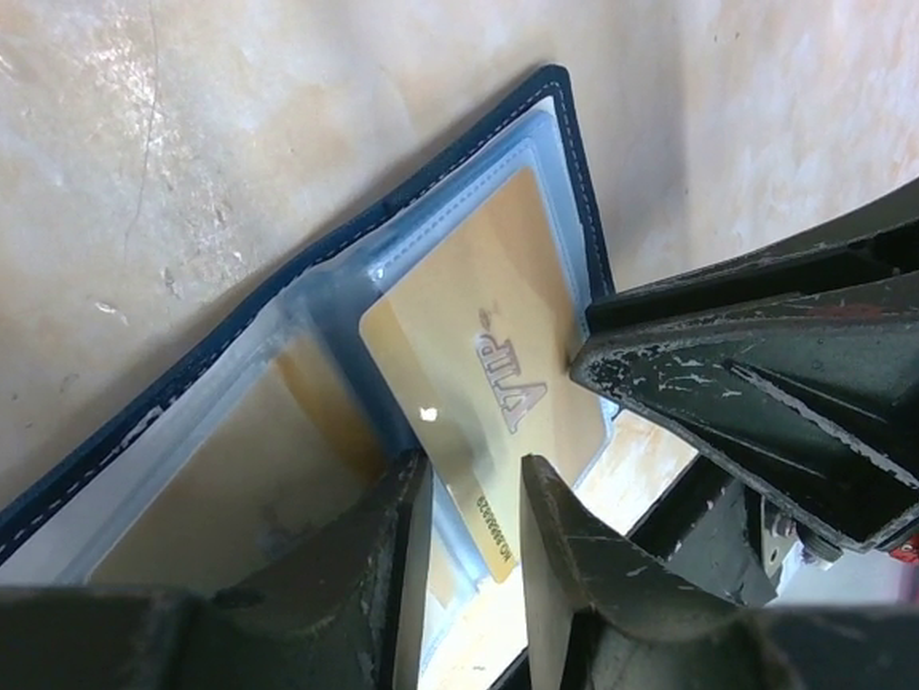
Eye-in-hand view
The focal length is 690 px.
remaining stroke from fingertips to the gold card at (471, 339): 0.018 metres
